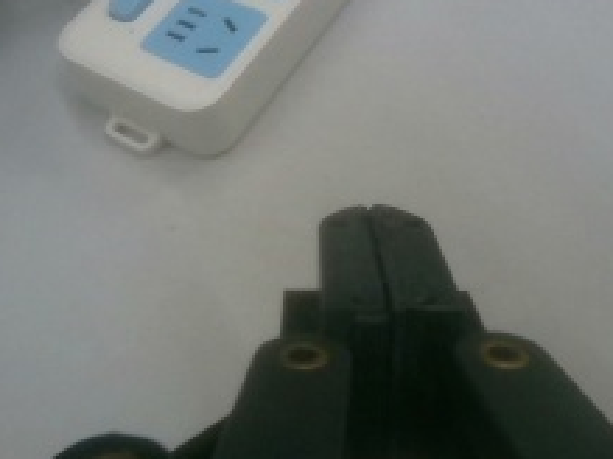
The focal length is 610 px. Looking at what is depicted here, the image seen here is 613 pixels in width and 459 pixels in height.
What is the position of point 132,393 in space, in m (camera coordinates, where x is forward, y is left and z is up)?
(0.186, 0.052, -0.050)

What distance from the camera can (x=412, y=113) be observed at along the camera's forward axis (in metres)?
0.225

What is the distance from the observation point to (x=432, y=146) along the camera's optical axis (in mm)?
218

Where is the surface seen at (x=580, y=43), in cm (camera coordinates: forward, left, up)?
(23.5, -10.8, 7.3)

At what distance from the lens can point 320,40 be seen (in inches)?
9.62

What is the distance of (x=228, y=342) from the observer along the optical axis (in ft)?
0.626

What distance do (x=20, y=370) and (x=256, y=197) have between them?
3.66 inches

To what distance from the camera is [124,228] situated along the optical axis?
21.1cm

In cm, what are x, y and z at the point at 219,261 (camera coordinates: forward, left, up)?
(20.3, 2.9, -1.1)

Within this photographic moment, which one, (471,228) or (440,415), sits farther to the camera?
(471,228)

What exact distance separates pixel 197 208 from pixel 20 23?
12.7 cm

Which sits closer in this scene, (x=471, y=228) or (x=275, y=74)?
(x=471, y=228)

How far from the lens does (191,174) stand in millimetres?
219

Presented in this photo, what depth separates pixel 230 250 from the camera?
0.205 metres

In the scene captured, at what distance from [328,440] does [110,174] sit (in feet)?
0.604

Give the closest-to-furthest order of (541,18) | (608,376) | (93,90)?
(608,376)
(93,90)
(541,18)

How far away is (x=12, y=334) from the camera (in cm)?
19.7

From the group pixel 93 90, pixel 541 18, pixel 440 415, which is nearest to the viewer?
pixel 440 415

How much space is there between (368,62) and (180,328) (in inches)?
4.89

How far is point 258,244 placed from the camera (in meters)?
0.205

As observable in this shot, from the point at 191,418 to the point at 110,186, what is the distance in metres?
0.089
